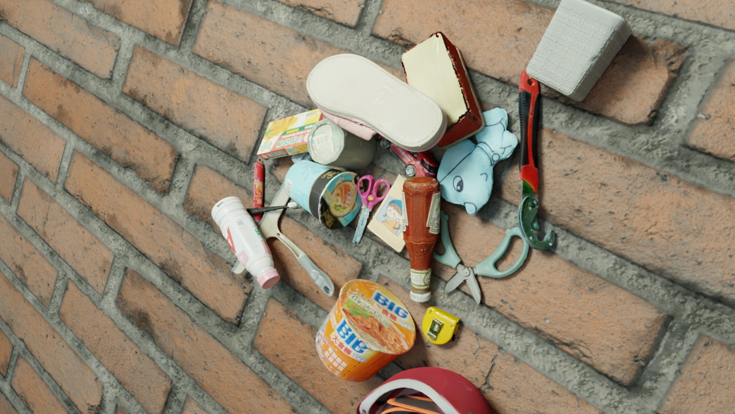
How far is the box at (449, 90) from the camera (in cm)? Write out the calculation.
Opposite edges: (421, 41), (468, 137)
True span ≈ 16.8 cm
Span in pixels = √((468 - 421)² + (137 - 41)²) = 107 px
Focal length ≈ 530 px
Depth = focal length · true span / span in pixels = 530 · 16.8 / 107 = 83.2 cm
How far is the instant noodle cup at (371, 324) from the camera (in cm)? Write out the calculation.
Opposite edges: (389, 290), (342, 378)
True span ≈ 16.9 cm
Span in pixels = √((389 - 342)² + (378 - 290)²) = 100 px
Depth = focal length · true span / span in pixels = 530 · 16.9 / 100 = 89.6 cm
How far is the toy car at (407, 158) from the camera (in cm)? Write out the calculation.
Opposite edges: (380, 145), (438, 164)
True span ≈ 10.3 cm
Span in pixels = √((438 - 380)² + (164 - 145)²) = 61 px
Depth = focal length · true span / span in pixels = 530 · 10.3 / 61 = 89.5 cm
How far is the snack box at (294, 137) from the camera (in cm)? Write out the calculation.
Opposite edges: (257, 154), (319, 110)
True span ≈ 14.6 cm
Span in pixels = √((319 - 257)² + (154 - 110)²) = 76 px
Depth = focal length · true span / span in pixels = 530 · 14.6 / 76 = 101.8 cm
